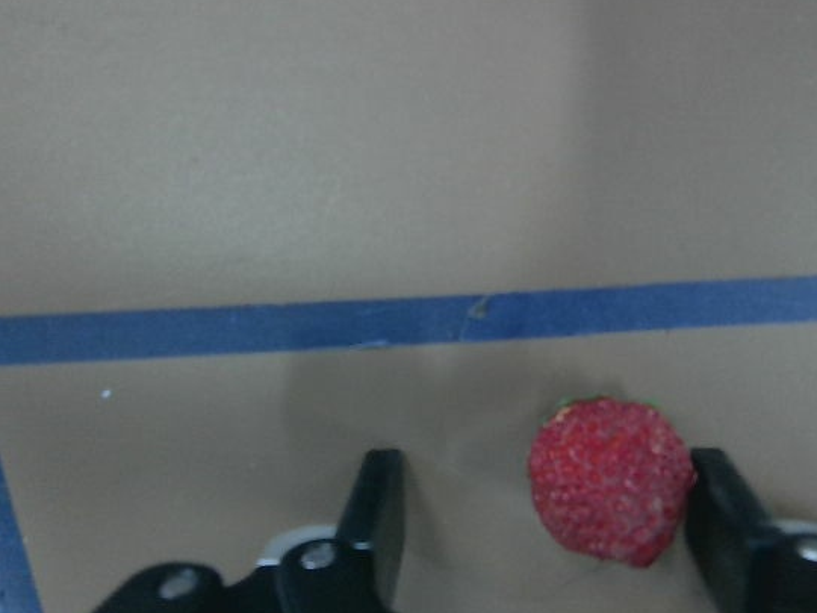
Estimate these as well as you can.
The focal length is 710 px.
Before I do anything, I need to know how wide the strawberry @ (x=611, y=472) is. 2.9 cm
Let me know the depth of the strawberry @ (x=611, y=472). 12.2 cm
